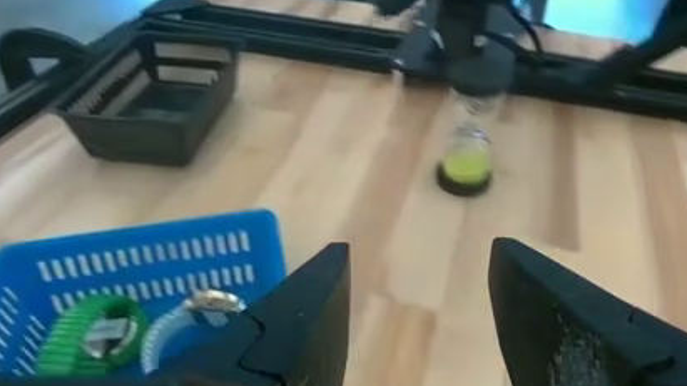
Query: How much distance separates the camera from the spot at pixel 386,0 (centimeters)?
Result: 25.9 centimeters
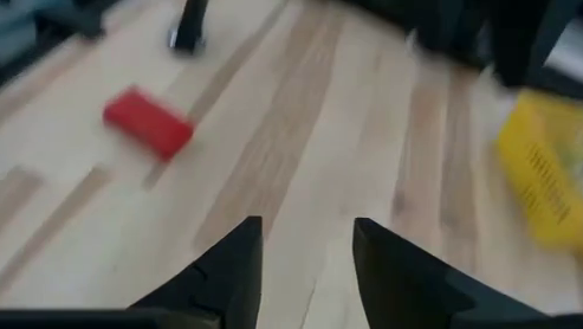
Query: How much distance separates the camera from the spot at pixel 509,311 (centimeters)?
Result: 5.9 centimeters
